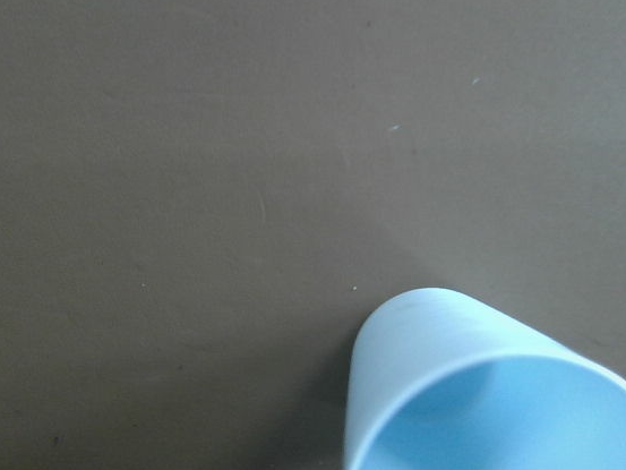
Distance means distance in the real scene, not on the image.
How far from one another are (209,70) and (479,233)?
118 millimetres

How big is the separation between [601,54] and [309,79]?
109 mm

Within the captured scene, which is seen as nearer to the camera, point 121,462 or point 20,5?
point 20,5

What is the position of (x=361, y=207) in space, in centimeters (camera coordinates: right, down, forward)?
(1.8, -1.0, 19.9)

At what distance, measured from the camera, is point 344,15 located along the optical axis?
19.1 centimetres

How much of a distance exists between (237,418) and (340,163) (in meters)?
0.107

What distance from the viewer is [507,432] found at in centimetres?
19.1

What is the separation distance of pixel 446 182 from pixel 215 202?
87mm

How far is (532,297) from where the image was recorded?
0.204 m

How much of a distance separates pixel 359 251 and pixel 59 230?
113mm

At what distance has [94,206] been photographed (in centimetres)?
19.7

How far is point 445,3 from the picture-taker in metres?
0.191

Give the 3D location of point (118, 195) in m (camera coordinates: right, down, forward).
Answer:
(-0.072, -0.015, 0.197)

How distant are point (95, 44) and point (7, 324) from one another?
0.361 feet

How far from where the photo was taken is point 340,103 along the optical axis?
0.195 metres

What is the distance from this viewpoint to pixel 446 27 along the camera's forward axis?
0.192 m

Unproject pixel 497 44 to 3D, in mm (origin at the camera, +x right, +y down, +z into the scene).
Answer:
(68, -70, 193)

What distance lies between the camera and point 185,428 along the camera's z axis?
0.683ft

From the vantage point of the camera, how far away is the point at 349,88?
0.194 metres
